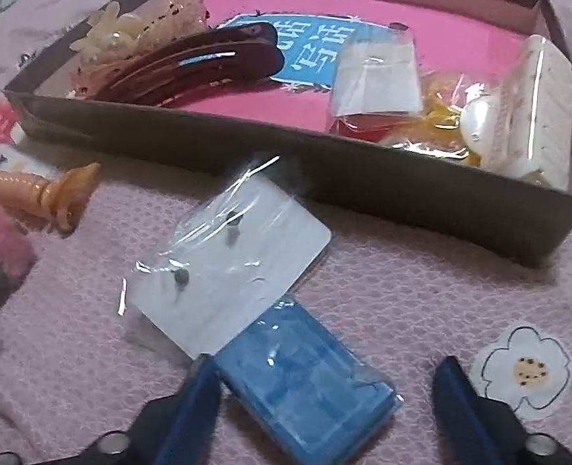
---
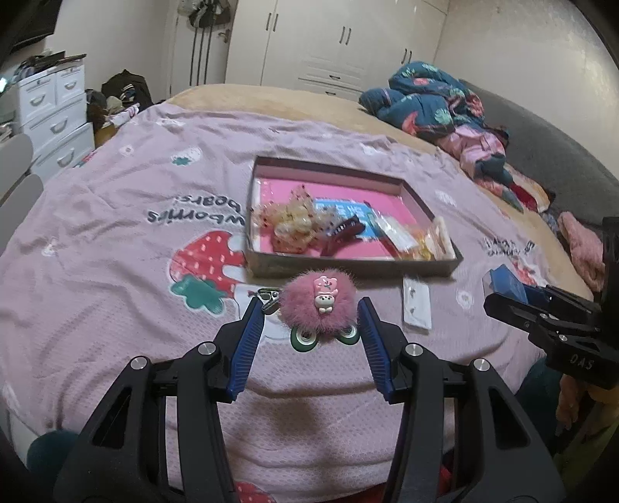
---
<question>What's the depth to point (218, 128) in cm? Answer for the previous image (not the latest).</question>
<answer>14cm</answer>
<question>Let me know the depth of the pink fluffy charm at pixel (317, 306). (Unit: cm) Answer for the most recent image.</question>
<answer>10cm</answer>
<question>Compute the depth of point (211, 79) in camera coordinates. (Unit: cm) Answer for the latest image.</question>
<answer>234cm</answer>
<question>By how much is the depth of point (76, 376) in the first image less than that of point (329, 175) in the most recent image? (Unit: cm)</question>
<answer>31cm</answer>
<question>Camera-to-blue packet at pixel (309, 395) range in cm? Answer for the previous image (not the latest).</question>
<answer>9cm</answer>
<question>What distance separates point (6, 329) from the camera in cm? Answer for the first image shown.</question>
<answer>14cm</answer>
